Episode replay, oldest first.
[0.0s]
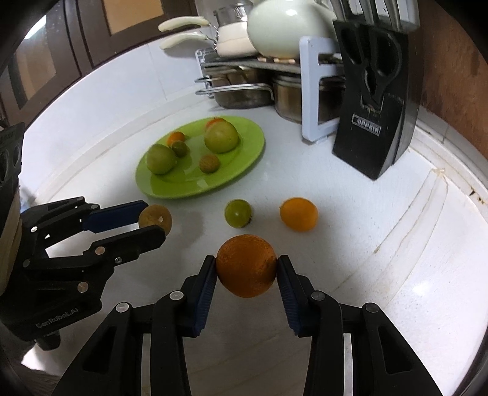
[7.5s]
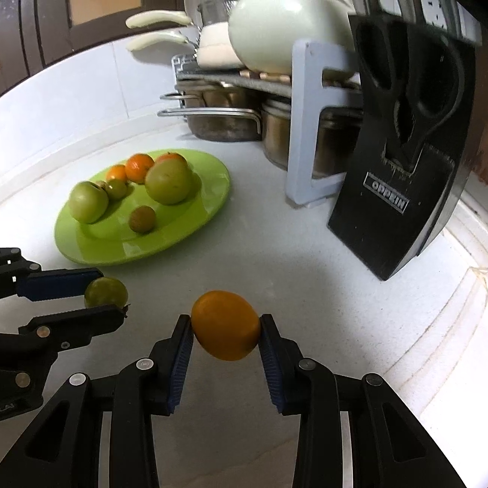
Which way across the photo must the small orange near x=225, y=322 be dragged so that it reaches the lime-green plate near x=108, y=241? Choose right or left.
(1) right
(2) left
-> 2
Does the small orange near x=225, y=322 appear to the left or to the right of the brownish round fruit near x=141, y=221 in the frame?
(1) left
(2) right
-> 2
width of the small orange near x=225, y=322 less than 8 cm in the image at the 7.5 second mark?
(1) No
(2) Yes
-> 2
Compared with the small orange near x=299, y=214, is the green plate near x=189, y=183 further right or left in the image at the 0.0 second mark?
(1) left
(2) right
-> 1
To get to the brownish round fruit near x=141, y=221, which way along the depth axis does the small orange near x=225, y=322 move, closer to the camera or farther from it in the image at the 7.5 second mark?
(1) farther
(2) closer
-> 1
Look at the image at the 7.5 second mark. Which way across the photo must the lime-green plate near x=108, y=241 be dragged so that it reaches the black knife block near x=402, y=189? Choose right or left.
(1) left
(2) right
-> 2
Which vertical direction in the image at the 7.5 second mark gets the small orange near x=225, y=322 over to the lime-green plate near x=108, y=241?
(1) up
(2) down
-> 1
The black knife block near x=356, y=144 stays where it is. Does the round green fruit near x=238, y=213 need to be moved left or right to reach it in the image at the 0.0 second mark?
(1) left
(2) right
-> 2
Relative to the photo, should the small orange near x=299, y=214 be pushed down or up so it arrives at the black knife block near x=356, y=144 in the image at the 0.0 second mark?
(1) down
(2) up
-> 2
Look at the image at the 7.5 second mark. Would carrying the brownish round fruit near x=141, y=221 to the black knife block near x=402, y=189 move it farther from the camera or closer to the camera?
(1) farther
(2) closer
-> 2
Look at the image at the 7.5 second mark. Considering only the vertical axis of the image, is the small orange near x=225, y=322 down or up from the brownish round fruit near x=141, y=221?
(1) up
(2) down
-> 2
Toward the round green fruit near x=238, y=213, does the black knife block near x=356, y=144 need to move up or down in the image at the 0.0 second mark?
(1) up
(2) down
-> 2
